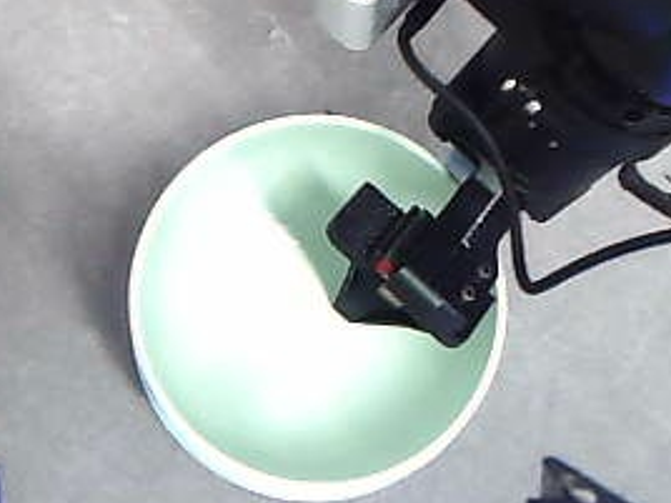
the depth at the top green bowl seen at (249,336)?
0.475m.
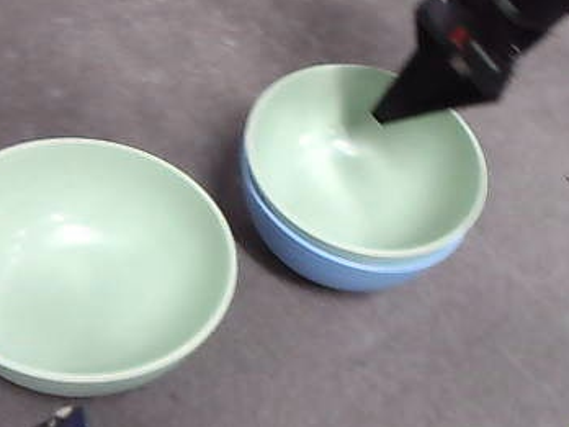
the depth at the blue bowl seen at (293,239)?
0.391m.
